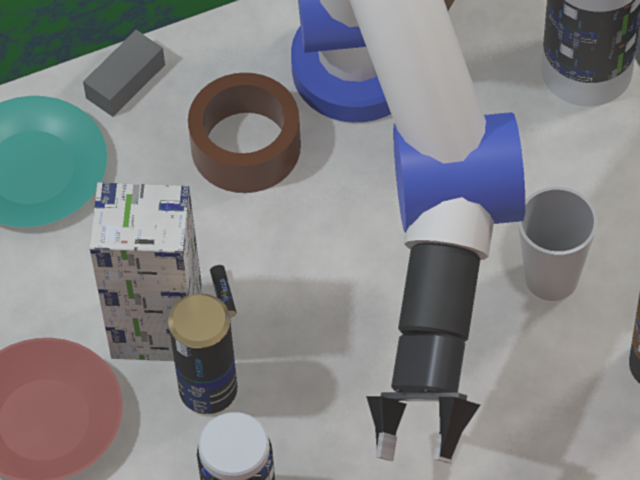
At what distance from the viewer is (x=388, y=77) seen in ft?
7.27

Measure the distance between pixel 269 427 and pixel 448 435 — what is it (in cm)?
20.9

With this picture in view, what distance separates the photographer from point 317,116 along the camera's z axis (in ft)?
8.28

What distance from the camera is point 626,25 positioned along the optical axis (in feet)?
7.95

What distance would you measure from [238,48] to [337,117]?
0.13 metres

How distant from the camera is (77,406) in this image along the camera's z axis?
2.37 metres

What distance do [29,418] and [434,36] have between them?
0.51 meters

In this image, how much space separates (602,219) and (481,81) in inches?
7.47

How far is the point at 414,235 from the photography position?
7.416ft

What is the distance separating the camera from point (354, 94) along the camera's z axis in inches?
98.13

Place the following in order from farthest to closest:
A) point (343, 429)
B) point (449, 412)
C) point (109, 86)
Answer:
point (109, 86) > point (343, 429) > point (449, 412)

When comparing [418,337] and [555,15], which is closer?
[418,337]

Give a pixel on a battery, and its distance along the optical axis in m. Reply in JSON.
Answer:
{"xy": [223, 288], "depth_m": 2.413}

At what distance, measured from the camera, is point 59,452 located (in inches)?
92.25

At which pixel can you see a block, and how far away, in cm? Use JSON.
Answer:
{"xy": [124, 73], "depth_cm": 251.7}

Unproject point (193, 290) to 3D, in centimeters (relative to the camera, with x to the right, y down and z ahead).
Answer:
(-11.1, 4.4, 232.4)

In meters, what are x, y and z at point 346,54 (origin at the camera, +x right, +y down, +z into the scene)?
(0.025, -0.173, 2.464)

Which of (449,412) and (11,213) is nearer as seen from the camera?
(449,412)

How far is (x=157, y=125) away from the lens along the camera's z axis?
2522mm
